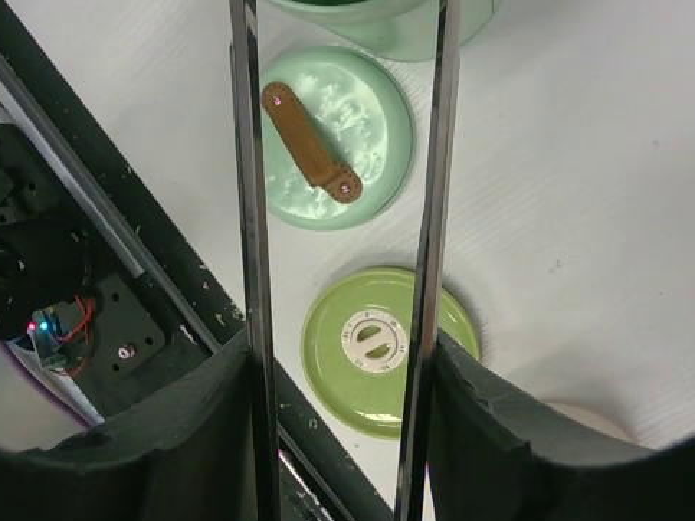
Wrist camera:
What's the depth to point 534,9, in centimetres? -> 29.7 cm
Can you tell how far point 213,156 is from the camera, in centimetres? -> 36.8 cm
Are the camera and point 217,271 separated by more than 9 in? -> yep
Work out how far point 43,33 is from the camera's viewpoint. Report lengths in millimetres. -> 382 mm
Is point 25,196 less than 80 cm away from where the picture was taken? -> yep
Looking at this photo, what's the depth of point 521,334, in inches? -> 13.4 in
